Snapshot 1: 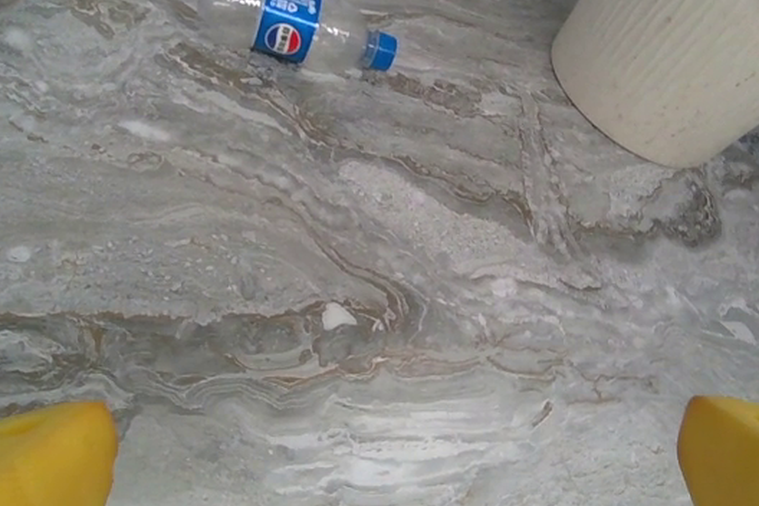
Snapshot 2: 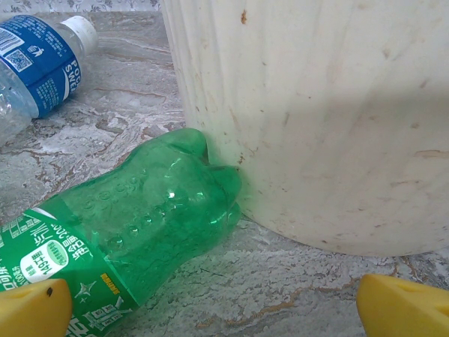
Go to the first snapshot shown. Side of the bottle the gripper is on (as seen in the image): right
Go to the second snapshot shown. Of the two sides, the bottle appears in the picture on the left.
